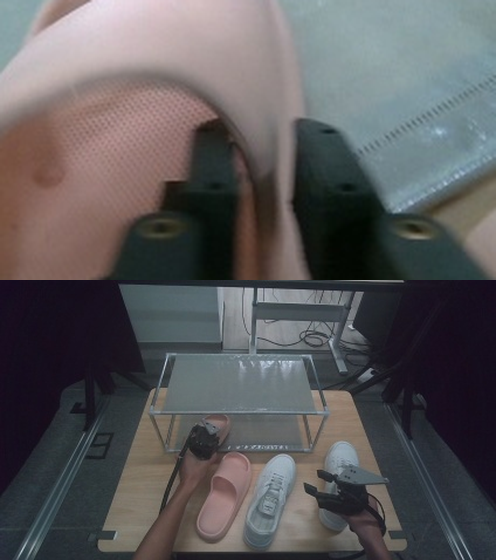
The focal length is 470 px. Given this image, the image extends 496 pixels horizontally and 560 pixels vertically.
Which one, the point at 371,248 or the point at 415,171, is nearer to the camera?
the point at 371,248

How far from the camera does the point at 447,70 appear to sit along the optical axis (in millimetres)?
180

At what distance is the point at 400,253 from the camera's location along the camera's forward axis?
70 mm

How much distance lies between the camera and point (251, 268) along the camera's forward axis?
10.3 centimetres

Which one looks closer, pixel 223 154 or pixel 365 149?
pixel 223 154

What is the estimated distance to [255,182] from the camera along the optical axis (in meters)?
0.107

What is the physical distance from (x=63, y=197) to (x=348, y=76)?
114mm

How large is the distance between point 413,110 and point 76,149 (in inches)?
4.74

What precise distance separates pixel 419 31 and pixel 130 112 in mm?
118

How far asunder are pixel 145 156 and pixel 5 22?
4.86 inches

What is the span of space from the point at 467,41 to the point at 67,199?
0.525ft

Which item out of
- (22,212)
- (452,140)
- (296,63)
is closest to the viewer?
(22,212)

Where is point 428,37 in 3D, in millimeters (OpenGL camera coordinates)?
(71, 40, -189)

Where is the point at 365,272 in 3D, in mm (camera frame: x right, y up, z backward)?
(20, -23, -80)

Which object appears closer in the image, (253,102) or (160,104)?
(253,102)

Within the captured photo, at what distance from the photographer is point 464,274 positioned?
64 mm

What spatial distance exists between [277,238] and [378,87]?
0.097 metres

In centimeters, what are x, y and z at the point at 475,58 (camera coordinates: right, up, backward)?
(8.6, 3.0, -18.1)

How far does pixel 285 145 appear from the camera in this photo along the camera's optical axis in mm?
118

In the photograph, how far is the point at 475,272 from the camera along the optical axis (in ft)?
0.213

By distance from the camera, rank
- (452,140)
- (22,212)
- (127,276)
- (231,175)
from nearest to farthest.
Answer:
(127,276), (231,175), (22,212), (452,140)

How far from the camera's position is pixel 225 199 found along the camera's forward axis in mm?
82

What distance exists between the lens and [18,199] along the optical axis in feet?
0.466
